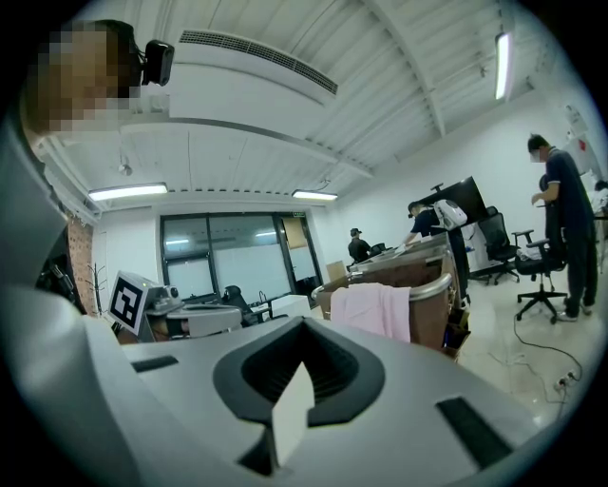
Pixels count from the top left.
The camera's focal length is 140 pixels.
| camera range to pixel (281, 250) | 11.6 feet. |
| range pixel (409, 320) to pixel (361, 247) | 8.9 feet. |
| distance from pixel (351, 151) to pixel (348, 279) | 8.9 feet. |
| pixel (348, 279) depth | 2.1 feet. |
| est. distance pixel (196, 301) to pixel (281, 250) | 7.2 feet. |
| pixel (409, 320) or pixel (196, 301) in front | Pixel (409, 320). |
| pixel (351, 151) depth | 7.9 feet. |
